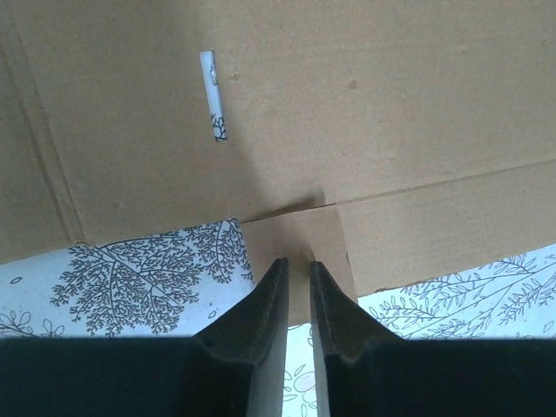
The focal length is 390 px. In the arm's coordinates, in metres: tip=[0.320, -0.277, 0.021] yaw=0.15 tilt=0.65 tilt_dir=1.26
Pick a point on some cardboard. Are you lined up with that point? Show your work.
Cardboard: pixel (417, 111)
Spot straight below the gripper: (293, 257)
Gap right in the picture ≈ 0.054 m
Gap up in the picture ≈ 0.058 m
Picture right, in the arm's axes = (cos(yaw), sin(yaw)) = (cos(0.15), sin(0.15)) = (0.989, 0.149)
Picture up, in the arm's axes = (-sin(yaw), cos(yaw)) = (-0.149, 0.989)
Move = gap right × picture right + gap up × picture up = 0.054 × (0.989, 0.149) + 0.058 × (-0.149, 0.989) = (0.045, 0.065) m
Goal = tip + move = (0.320, -0.277) + (0.045, 0.065) = (0.365, -0.212) m
Distance to move = √(0.045² + 0.065²) = 0.079 m
Lined up (within 0.02 m)? 0.079 ≥ 0.02, so no
